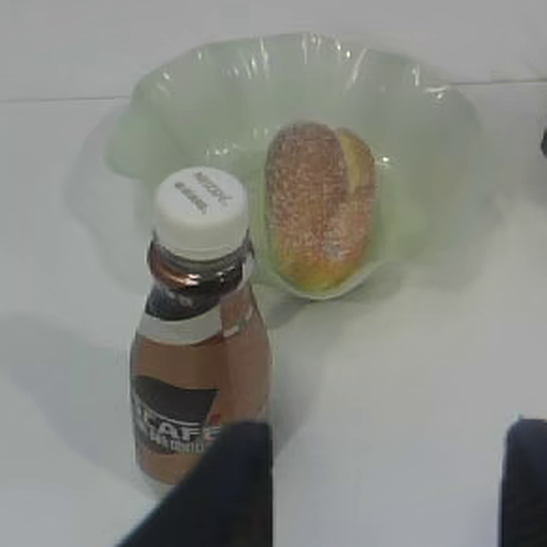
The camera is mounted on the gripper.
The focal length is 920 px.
The bread is approximately 0.056m in width.
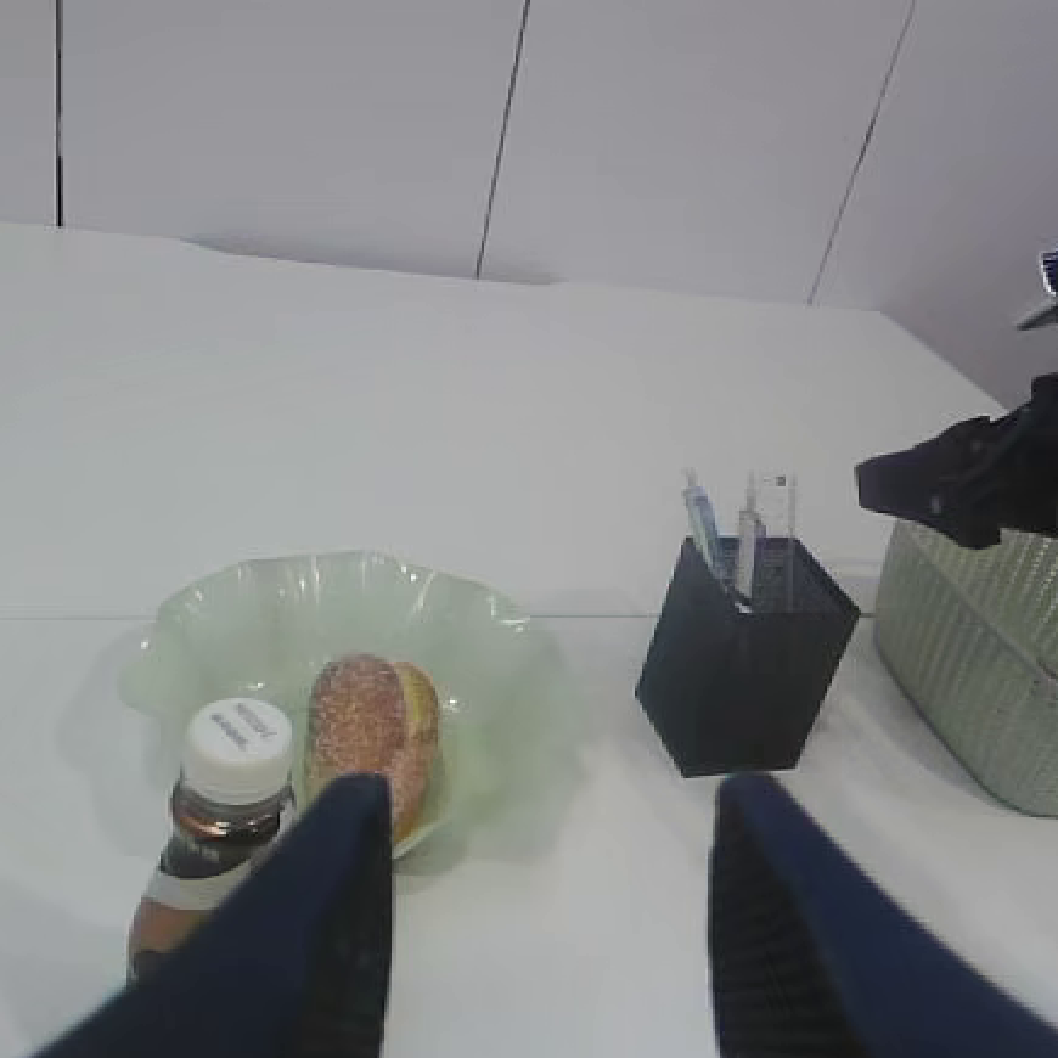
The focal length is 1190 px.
The pen holder is approximately 0.094m in width.
